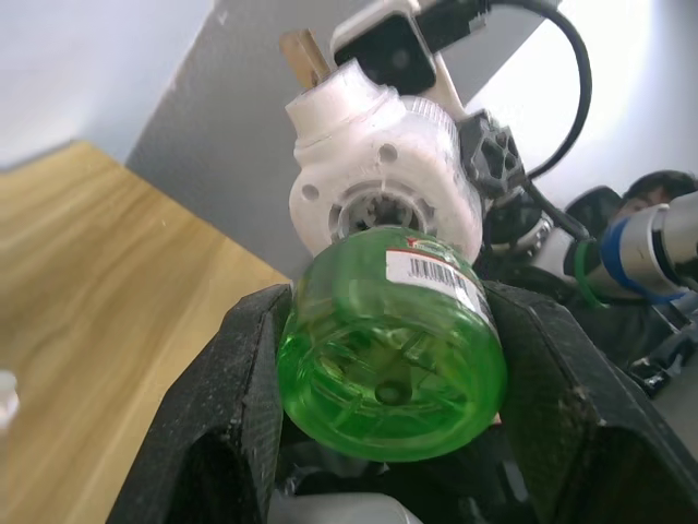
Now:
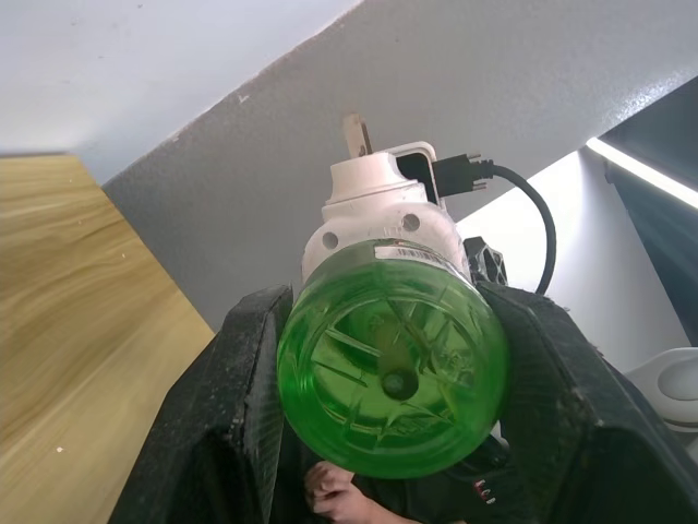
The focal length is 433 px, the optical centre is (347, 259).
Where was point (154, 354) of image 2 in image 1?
[222, 304]
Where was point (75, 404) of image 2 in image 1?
[166, 368]
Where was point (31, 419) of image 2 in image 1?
[133, 391]
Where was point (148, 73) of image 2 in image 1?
[111, 29]
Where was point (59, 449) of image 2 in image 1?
hidden
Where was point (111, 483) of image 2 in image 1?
hidden
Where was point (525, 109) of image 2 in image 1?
out of view
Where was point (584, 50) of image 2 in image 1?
out of view
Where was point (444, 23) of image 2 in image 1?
out of view
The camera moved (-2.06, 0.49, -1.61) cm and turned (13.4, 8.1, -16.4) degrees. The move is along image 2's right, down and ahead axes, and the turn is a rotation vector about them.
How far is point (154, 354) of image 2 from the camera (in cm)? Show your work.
Same point in image 1: (222, 304)
Lens distortion: small
With the camera's turn undone = (222, 304) rotated by (-13.4, -8.1, 16.4) degrees = (122, 364)
Shift in x = 122 − 154 = -32 px
Pixels from centre = 122 − 347 = -225 px
Depth = (focal length × move right − pixels from centre × move ahead) ÷ shift = (433 × (-2.06) − (-225) × (-1.61)) ÷ (-32) = (-891.98 − 362.25) ÷ (-32) = -1254.23 ÷ (-32) = 39.2 cm
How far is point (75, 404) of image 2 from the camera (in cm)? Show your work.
Same point in image 1: (166, 368)
Lens distortion: small
With the camera's turn undone = (166, 368) rotated by (-13.4, -8.1, 16.4) degrees = (27, 420)
Shift in x = 27 − 75 = -48 px
Pixels from centre = 27 − 347 = -320 px
Depth = (focal length × move right − pixels from centre × move ahead) ÷ shift = (433 × (-2.06) − (-320) × (-1.61)) ÷ (-48) = (-891.98 − 515.2) ÷ (-48) = -1407.18 ÷ (-48) = 29.3 cm
